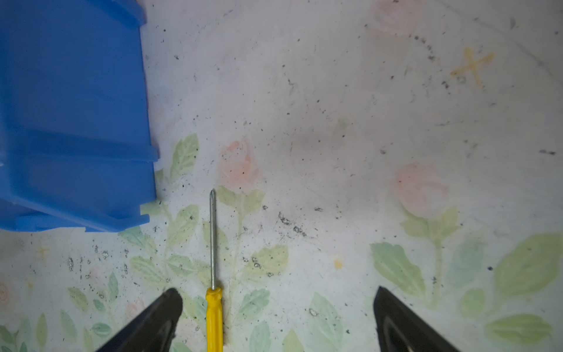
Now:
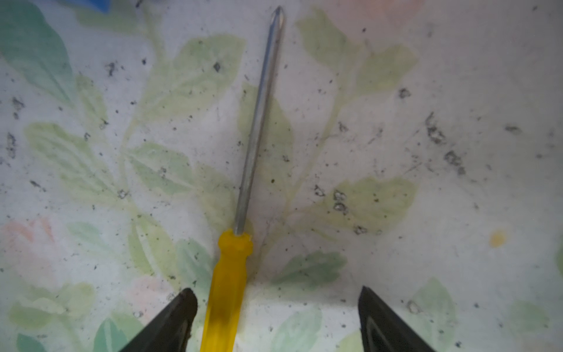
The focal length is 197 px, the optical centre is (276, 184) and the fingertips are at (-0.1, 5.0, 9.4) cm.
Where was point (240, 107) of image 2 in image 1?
[203, 231]
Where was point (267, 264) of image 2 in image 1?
[234, 302]
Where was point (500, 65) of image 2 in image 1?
[299, 185]
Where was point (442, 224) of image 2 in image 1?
[307, 262]
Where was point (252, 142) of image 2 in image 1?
[211, 244]
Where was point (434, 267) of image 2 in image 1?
[314, 286]
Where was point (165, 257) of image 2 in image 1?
[190, 307]
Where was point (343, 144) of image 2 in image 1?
[248, 235]
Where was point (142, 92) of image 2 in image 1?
[167, 235]
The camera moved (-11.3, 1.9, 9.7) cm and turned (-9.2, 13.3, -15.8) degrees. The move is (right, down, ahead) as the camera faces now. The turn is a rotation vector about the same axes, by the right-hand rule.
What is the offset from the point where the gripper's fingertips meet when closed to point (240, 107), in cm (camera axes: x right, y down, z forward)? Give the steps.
Same point in image 1: (203, 231)
Lens distortion: small
With the camera's turn undone = (203, 231) rotated by (9.2, -13.3, 15.8) degrees = (140, 172)
Disparity in x = 140 - 240 = -100 px
Pixels from centre = 140 - 276 = -136 px
Depth = (focal length × move right - pixels from centre × move ahead) / disparity = (197 × (-11.3) - (-136) × 9.7) / (-100) = (-2226.1 - (-1319.2)) / (-100) = -906.9 / (-100) = 9.1 cm
Right of the camera ≈ -1.7 cm
Down from the camera ≈ -3.3 cm
Offset = (right, down, depth) - fingertips = (-1.7, -3.3, 9.1) - (-0.1, 5.0, 9.4) = (-1.6, -8.3, -0.3) cm
Would the fingertips close on that exact spot? no
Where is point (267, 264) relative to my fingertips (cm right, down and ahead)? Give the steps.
Same point in image 1: (234, 302)
Lens distortion: small
With the camera's turn undone = (234, 302) rotated by (9.2, -13.3, 15.8) degrees = (161, 250)
Disparity in x = 161 - 267 = -106 px
Pixels from centre = 161 - 276 = -115 px
Depth = (focal length × move right - pixels from centre × move ahead) / disparity = (197 × (-11.3) - (-115) × 9.7) / (-106) = (-2226.1 - (-1115.5)) / (-106) = -1110.6 / (-106) = 10.5 cm
Right of the camera ≈ -0.5 cm
Down from the camera ≈ 4.0 cm
Offset = (right, down, depth) - fingertips = (-0.5, 4.0, 10.5) - (-0.1, 5.0, 9.4) = (-0.4, -1.0, 1.1) cm
Would the fingertips close on that exact spot? maybe
